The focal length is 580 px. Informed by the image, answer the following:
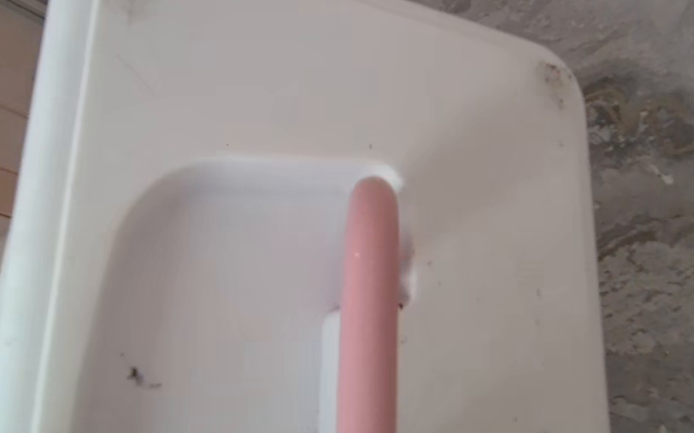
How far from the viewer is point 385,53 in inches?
4.96

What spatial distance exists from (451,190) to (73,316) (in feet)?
0.249

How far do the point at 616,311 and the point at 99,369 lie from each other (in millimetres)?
173

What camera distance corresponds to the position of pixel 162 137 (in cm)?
10.8

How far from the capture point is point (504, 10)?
27.2cm

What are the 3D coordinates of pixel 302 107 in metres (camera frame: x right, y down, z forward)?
(-0.009, -0.020, 0.118)

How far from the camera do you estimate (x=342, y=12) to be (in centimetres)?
12.6

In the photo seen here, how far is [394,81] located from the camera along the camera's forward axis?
12.5cm

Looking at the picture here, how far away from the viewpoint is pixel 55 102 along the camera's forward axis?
103 mm

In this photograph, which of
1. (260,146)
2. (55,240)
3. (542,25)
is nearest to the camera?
(55,240)

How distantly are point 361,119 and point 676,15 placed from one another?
0.156 metres

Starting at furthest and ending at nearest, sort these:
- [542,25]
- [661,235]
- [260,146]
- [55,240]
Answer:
[542,25] → [661,235] → [260,146] → [55,240]

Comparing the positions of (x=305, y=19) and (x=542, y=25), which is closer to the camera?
(x=305, y=19)

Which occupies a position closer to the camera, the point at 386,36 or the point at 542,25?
the point at 386,36

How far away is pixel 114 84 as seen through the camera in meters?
0.107

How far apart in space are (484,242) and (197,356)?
0.063 m

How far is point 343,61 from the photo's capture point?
123 mm

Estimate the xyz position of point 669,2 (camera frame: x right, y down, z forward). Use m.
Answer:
(0.116, -0.070, 0.219)

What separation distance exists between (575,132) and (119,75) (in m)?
0.099

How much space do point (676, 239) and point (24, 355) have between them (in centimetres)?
19.2

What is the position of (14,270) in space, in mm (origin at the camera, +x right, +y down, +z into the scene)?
(-54, 9, 92)

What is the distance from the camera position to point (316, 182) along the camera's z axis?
0.114 m
